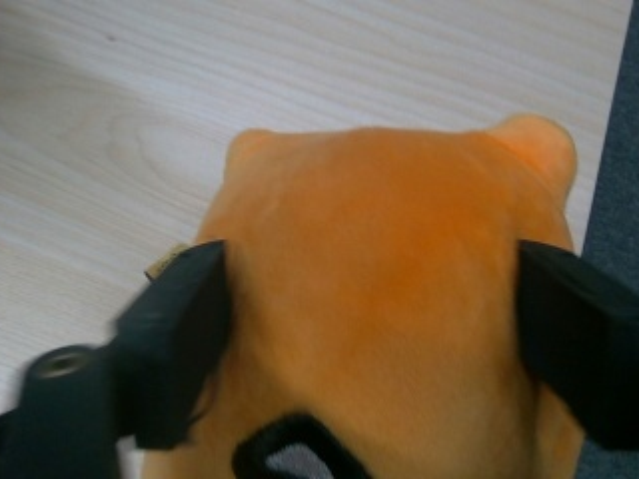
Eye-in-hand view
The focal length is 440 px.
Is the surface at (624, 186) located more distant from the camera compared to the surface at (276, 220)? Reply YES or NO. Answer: YES
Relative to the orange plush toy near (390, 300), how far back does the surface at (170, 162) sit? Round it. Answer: 13cm
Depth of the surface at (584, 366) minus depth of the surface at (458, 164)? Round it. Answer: -2cm
